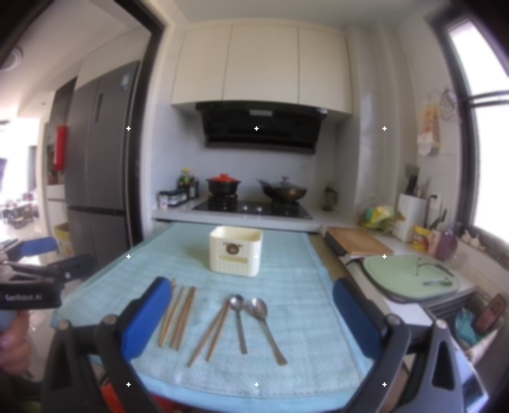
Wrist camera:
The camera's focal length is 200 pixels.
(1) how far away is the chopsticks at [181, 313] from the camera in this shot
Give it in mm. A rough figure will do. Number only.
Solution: 408
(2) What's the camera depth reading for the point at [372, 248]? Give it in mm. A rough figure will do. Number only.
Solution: 650
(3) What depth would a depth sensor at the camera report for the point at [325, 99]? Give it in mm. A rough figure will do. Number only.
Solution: 1032
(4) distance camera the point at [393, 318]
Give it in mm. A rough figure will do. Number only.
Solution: 64
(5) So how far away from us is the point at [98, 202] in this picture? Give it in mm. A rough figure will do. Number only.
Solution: 1066
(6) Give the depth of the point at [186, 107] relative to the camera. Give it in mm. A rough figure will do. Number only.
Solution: 1194
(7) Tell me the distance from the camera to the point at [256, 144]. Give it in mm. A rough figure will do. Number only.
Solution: 1414
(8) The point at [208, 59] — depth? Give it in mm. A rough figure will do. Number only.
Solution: 1008
